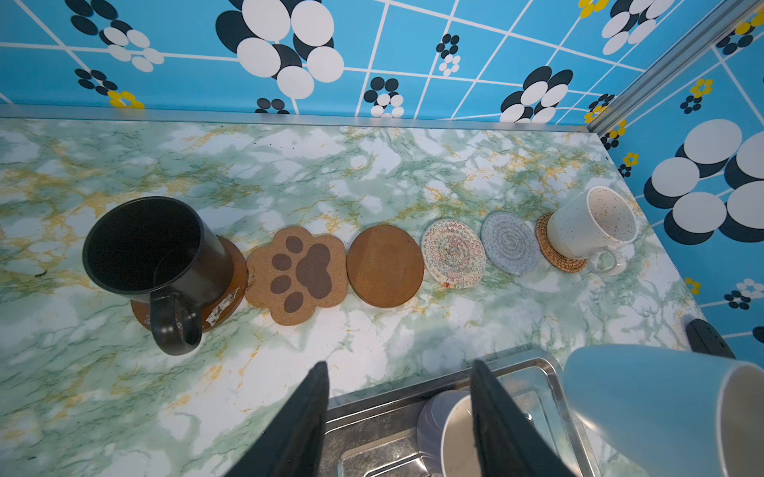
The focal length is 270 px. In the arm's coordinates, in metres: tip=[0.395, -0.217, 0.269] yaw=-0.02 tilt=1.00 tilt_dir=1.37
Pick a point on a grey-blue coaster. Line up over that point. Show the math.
Grey-blue coaster: pixel (510, 243)
Where the gripper would land: (334, 378)
Gap right in the image ~ 0.266 m
Gap up in the image ~ 0.186 m
Image right, in the arm's axes = (cos(yaw), sin(yaw)) = (cos(-0.02), sin(-0.02)) = (1.000, -0.020)
Image up, in the arm's axes = (-sin(yaw), cos(yaw)) = (0.020, 1.000)
Move = gap right * image right + gap up * image up = 0.266 * (1.000, -0.020) + 0.186 * (0.020, 1.000) = (0.270, 0.181) m
Target = tip + move = (0.395, -0.217) + (0.270, 0.181) = (0.665, -0.036) m
Length of the move = sqrt(0.270**2 + 0.181**2) = 0.325 m
Lined up to begin with (within 0.02 m)? 0.325 >= 0.02, so no
